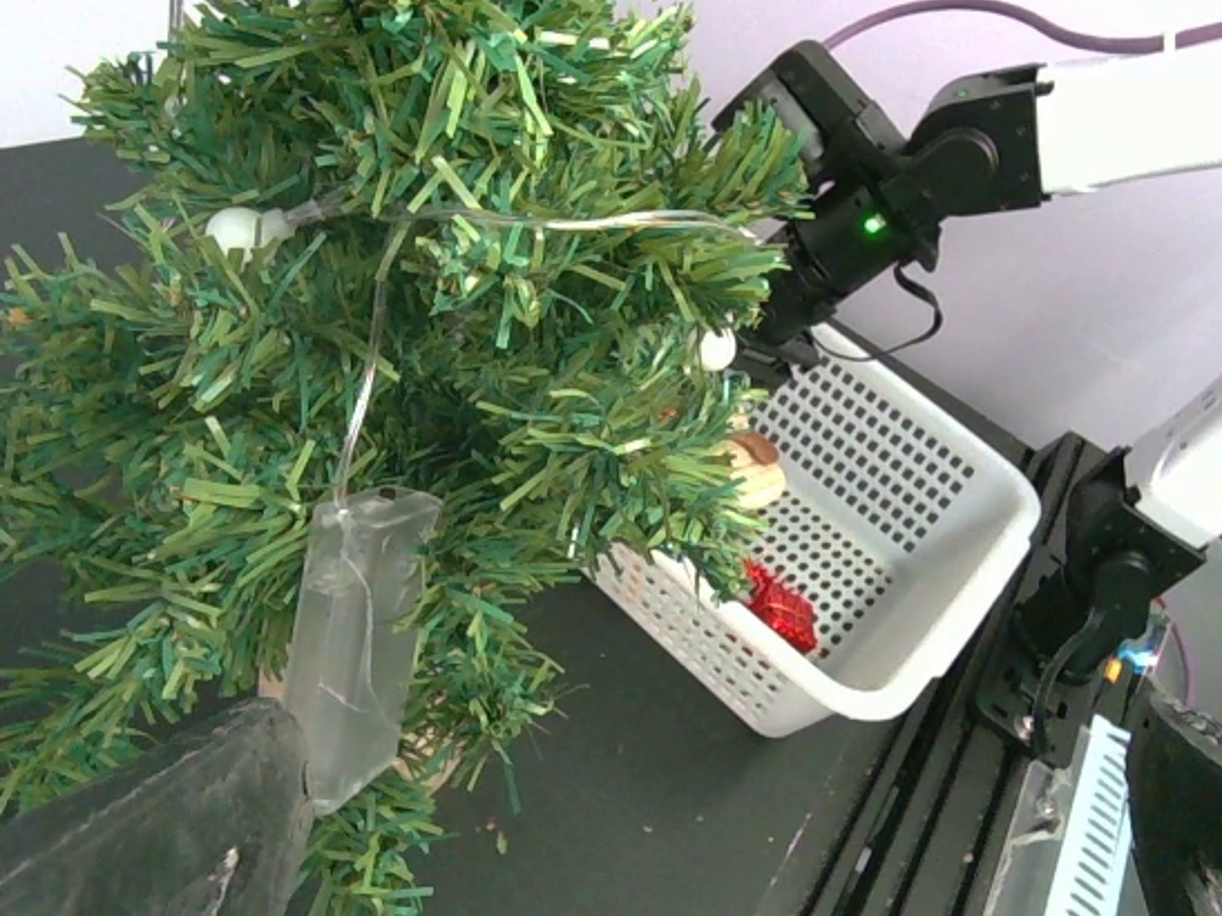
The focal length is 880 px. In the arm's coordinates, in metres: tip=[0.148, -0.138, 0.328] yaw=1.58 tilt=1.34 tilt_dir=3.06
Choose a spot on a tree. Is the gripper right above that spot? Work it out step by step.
Tree: pixel (430, 74)
Going straight down, the gripper lands: below the picture
Gap right in the picture: about -0.064 m
Gap up in the picture: about 0.112 m
Picture right, in the arm's axes = (cos(yaw), sin(yaw)) = (cos(1.58), sin(1.58)) = (-0.009, 1.000)
Picture up, in the arm's axes = (-sin(yaw), cos(yaw)) = (-1.000, -0.009)
Move = gap right * picture right + gap up * picture up = -0.064 * (-0.009, 1.000) + 0.112 * (-1.000, -0.009) = (-0.111, -0.065) m
Target = tip + move = (0.148, -0.138) + (-0.111, -0.065) = (0.037, -0.203) m
Distance to move = sqrt((-0.111)^2 + (-0.065)^2) = 0.129 m
Lined up (within 0.02 m)? 0.129 >= 0.02, so no
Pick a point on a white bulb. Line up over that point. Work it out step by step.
White bulb: pixel (718, 342)
Going straight down, the gripper lands: below the picture
Gap right in the picture: about 0.012 m
Gap up in the picture: about 0.152 m
Picture right, in the arm's axes = (cos(yaw), sin(yaw)) = (cos(1.58), sin(1.58)) = (-0.009, 1.000)
Picture up, in the arm's axes = (-sin(yaw), cos(yaw)) = (-1.000, -0.009)
Move = gap right * picture right + gap up * picture up = 0.012 * (-0.009, 1.000) + 0.152 * (-1.000, -0.009) = (-0.152, 0.011) m
Target = tip + move = (0.148, -0.138) + (-0.152, 0.011) = (-0.004, -0.127) m
Distance to move = sqrt((-0.152)^2 + 0.011^2) = 0.152 m
Lined up already (within 0.02 m)? 0.152 >= 0.02, so no
